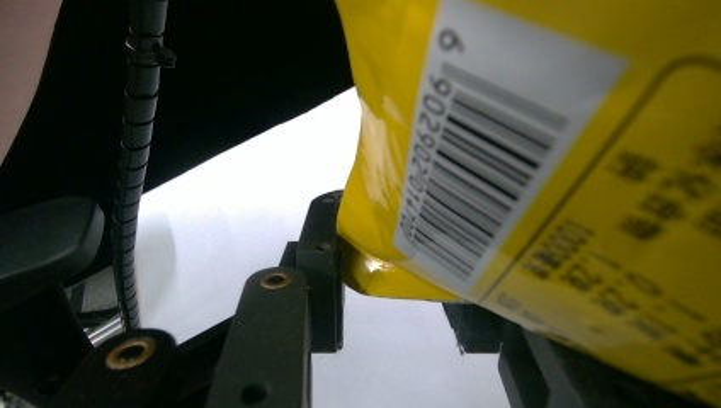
Q: The spot at (244, 228) or the spot at (391, 325), which one's closer?
A: The spot at (391, 325).
Q: The spot at (167, 274) and the spot at (266, 157): which is further from the camera?
A: The spot at (266, 157).
Q: Please report the distance between the lens and the spot at (68, 337).
A: 285 millimeters.
Q: What's the depth of the spot at (28, 361) in this frame?
A: 258 millimeters.
Q: How far off is the spot at (24, 284) from whoever took this picture?
A: 230 millimeters.
Q: Based on this photo, what's the distance between the spot at (391, 325) and the spot at (24, 284)?
A: 231 millimeters.
